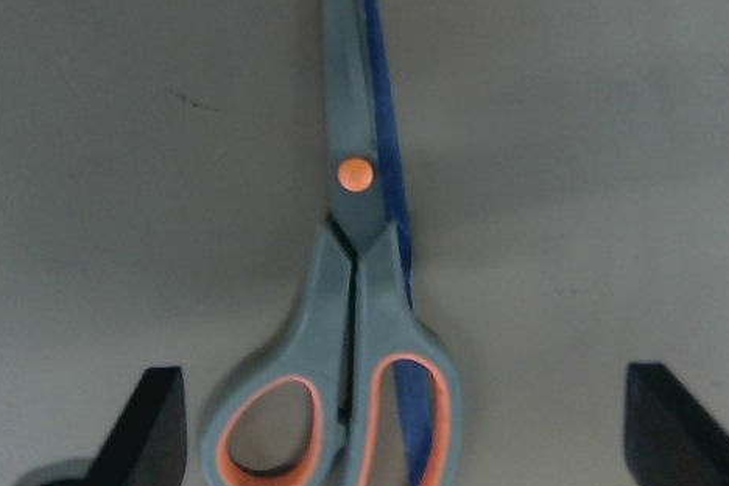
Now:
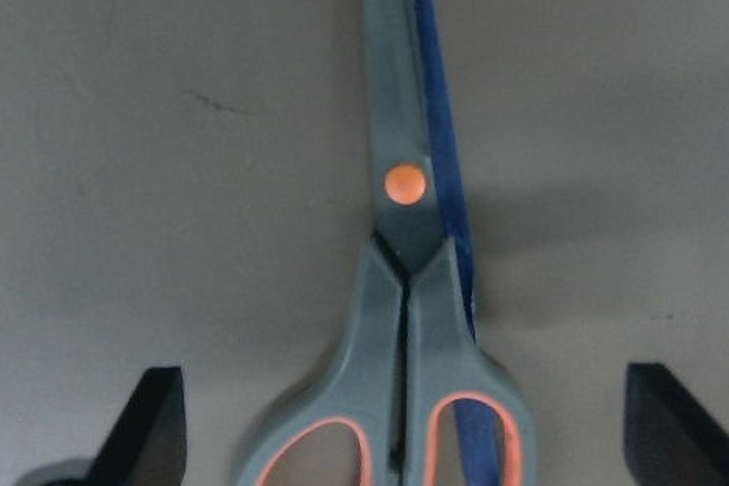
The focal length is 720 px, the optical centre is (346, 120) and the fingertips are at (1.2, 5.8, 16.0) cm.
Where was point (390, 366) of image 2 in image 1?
[340, 332]
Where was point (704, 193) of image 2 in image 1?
[602, 180]
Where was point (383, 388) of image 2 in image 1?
[334, 351]
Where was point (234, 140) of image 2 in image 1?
[208, 134]
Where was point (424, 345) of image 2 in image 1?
[369, 313]
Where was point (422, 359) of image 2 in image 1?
[368, 325]
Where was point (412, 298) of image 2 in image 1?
[360, 273]
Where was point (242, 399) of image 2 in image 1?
[210, 360]
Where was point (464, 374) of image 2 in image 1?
[403, 338]
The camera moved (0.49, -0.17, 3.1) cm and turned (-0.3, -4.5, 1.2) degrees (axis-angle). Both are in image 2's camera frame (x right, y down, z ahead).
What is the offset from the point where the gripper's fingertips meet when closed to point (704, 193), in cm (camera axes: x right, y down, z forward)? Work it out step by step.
Same point in image 1: (602, 180)
Lens distortion: small
Without the rotation = (602, 180) rotated by (0.3, 4.5, -1.2) degrees = (669, 172)
Disparity in x = 669 - 704 = -35 px
Pixels from centre = 669 - 346 = 323 px
Depth = (focal length * move right - pixels from centre * move ahead) / disparity = (720 * 0.49 - 323 * 3.1) / (-35) = (352.8 - 1001.3) / (-35) = -648.5 / (-35) = 18.5 cm
Right of the camera = (x - centre x) * depth / focal length = (704 - 346) * 18.5 / 720 = 9.2 cm
Down from the camera = (y - centre y) * depth / focal length = (193 - 120) * 18.5 / 720 = 1.9 cm
From the fingertips = (right, down, depth) - fingertips = (9.2, 1.9, 18.5) - (1.2, 5.8, 16.0) = (8.0, -3.9, 2.5) cm
Between the fingers? no
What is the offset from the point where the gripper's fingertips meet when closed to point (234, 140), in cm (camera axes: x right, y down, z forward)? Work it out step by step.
Same point in image 1: (208, 134)
Lens distortion: small
Without the rotation = (208, 134) rotated by (0.3, 4.5, -1.2) degrees = (266, 132)
Disparity in x = 266 - 234 = 32 px
Pixels from centre = 266 - 346 = -80 px
Depth = (focal length * move right - pixels from centre * move ahead) / disparity = (720 * 0.49 - (-80) * 3.1) / 32 = (352.8 - (-248)) / 32 = 600.8 / 32 = 18.8 cm
Right of the camera = (x - centre x) * depth / focal length = (234 - 346) * 18.8 / 720 = -2.9 cm
Down from the camera = (y - centre y) * depth / focal length = (140 - 120) * 18.8 / 720 = 0.5 cm
From the fingertips = (right, down, depth) - fingertips = (-2.9, 0.5, 18.8) - (1.2, 5.8, 16.0) = (-4.1, -5.3, 2.8) cm
Between the fingers? no
